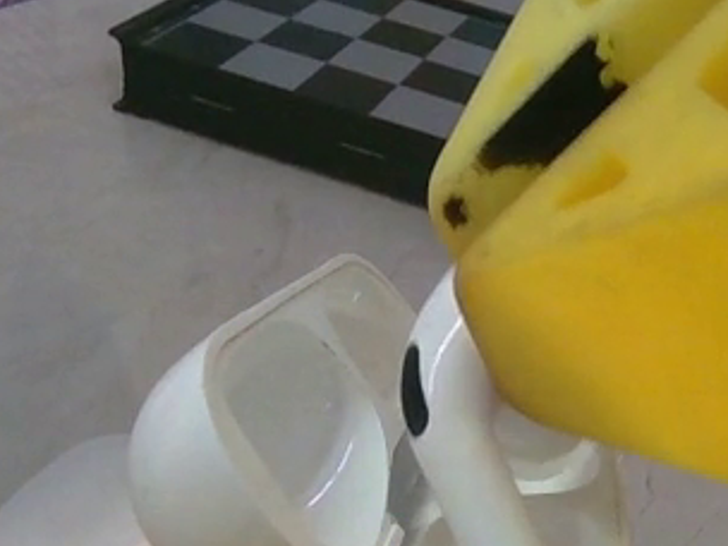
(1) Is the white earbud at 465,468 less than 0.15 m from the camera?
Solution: Yes
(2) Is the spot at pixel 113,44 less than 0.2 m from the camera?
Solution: No
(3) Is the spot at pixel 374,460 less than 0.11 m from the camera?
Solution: Yes
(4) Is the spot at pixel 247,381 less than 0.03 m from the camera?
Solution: No
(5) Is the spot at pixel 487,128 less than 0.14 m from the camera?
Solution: Yes
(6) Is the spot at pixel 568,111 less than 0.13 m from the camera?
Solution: Yes
